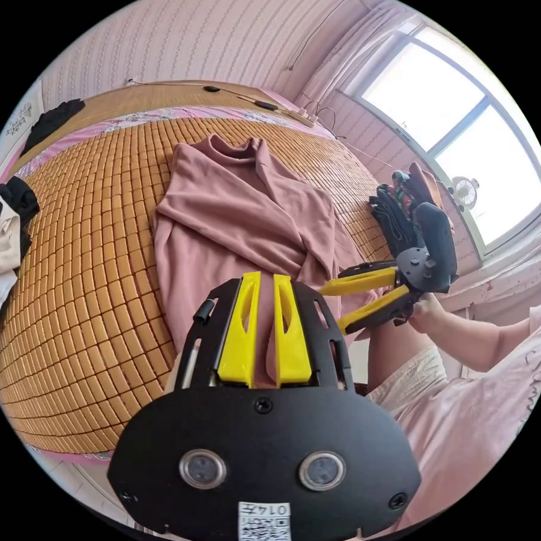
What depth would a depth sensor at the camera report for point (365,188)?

714 mm

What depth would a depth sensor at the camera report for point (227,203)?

291 mm

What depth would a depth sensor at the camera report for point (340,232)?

430 mm

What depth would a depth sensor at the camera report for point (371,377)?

328 mm

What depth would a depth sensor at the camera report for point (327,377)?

58 mm

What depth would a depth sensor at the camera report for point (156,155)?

316 mm

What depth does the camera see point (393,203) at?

523 mm

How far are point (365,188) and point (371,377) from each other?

815 mm

